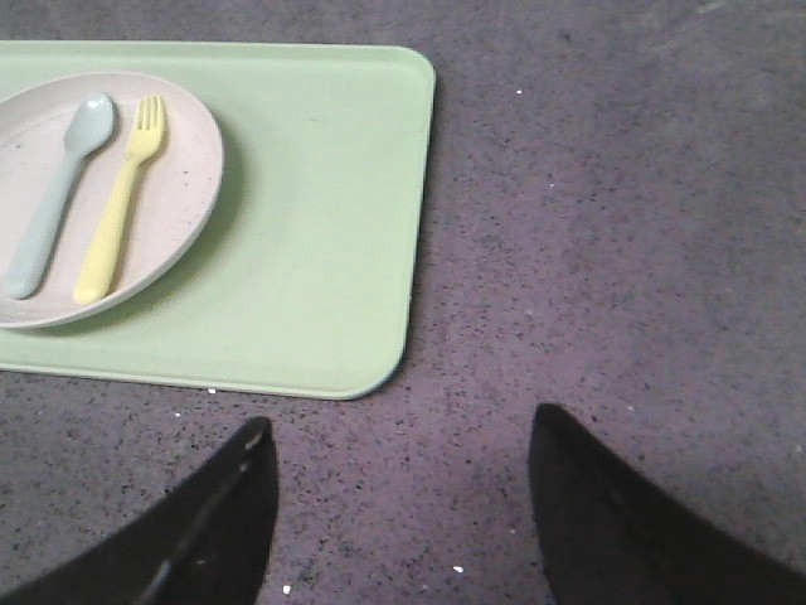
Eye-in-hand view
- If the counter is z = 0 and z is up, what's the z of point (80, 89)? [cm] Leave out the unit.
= 1.6
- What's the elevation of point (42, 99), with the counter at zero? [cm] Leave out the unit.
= 1.7
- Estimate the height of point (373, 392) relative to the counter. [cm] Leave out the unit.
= 0.0
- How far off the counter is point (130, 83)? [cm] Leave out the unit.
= 1.8
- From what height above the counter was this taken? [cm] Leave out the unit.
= 31.0
